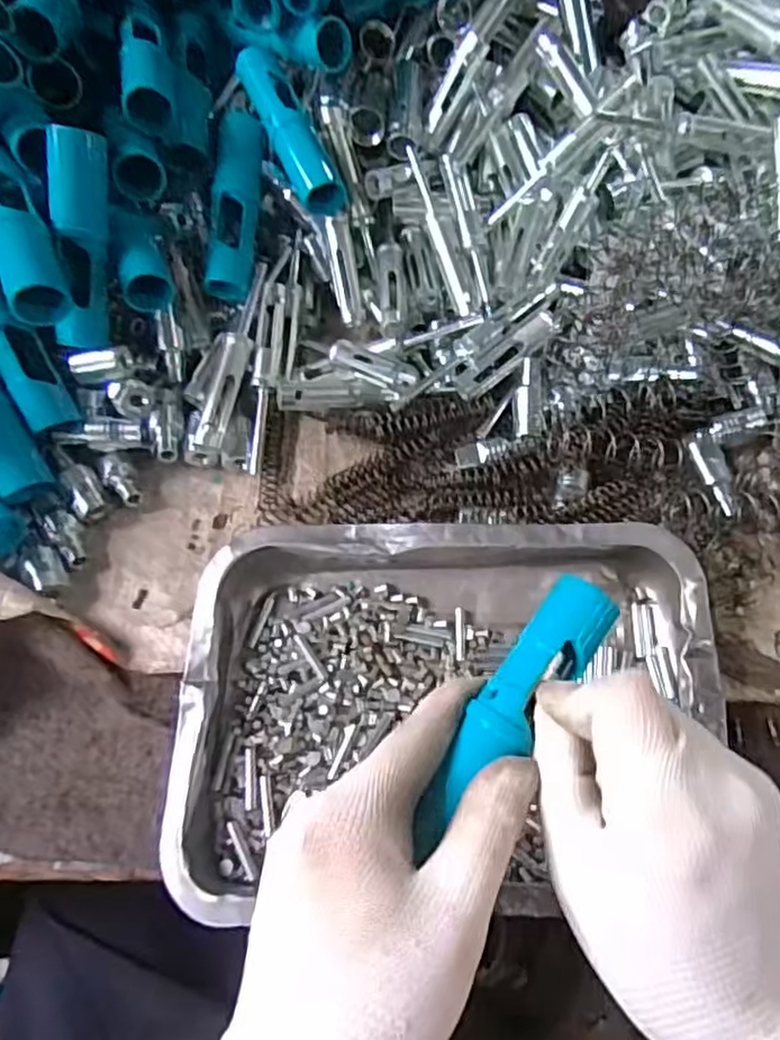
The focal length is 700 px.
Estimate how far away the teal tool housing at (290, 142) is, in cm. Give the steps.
Opposite edges: (247, 47), (332, 215)
Real size ~ 12.6 cm
Apparent size = sqrt((332 - 247)**2 + (215 - 47)**2) = 188 px
Depth = focal length * real size / apparent size = 700 * 12.6 / 188 = 46.9 cm
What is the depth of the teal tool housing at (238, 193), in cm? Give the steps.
Opposite edges: (243, 109), (226, 303)
Real size ~ 12.9 cm
Apparent size = sqrt((243 - 226)**2 + (303 - 109)**2) = 195 px
Depth = focal length * real size / apparent size = 700 * 12.9 / 195 = 46.3 cm
